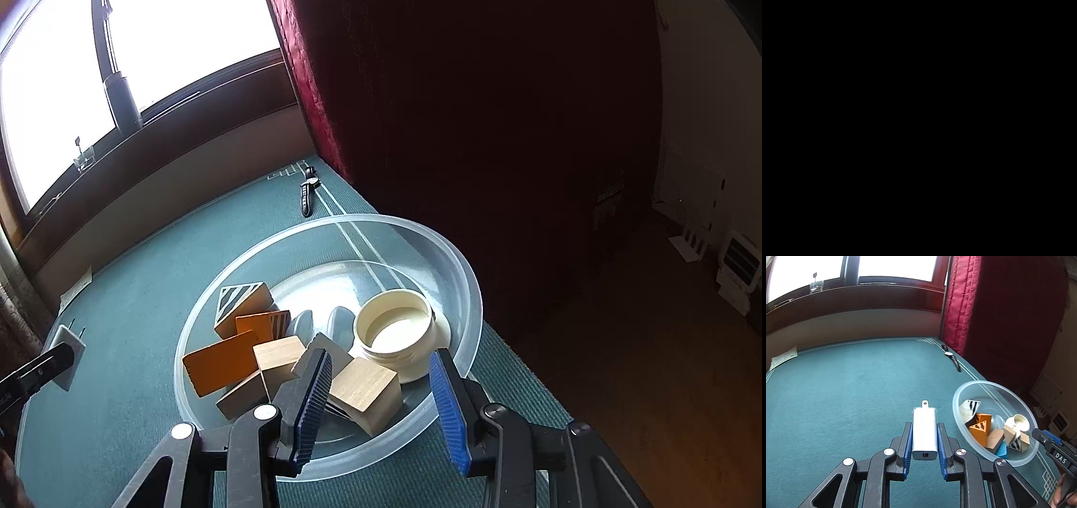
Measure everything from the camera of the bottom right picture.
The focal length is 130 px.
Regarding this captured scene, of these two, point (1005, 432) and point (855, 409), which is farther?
point (855, 409)

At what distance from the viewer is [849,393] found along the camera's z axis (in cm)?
25.9

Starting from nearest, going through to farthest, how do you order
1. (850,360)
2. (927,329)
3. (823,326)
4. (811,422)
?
(811,422) → (850,360) → (823,326) → (927,329)

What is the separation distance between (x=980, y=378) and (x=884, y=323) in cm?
45.8

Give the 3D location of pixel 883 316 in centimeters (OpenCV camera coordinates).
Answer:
(-16.7, -29.3, 52.4)

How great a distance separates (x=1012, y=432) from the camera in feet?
0.600

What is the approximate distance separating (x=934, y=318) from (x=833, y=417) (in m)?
0.619

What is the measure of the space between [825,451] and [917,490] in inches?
6.13

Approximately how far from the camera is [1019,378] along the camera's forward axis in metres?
0.875

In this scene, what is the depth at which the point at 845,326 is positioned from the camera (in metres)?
0.473

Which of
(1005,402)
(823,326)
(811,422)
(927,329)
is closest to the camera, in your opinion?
(811,422)

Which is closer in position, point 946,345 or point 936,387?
point 936,387

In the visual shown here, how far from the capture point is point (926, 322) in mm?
621

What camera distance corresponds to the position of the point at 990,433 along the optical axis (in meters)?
0.221

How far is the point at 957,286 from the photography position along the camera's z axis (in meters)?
0.428

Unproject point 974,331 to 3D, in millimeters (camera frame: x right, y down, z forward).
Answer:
(195, -189, 441)

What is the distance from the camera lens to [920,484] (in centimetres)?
14.6

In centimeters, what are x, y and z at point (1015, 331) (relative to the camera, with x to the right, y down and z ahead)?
(47.5, -26.9, 52.6)

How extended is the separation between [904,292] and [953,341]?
0.310 m

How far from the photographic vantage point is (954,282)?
432 mm

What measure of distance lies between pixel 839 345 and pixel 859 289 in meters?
0.252

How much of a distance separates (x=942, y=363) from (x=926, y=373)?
92 mm

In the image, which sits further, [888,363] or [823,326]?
[823,326]
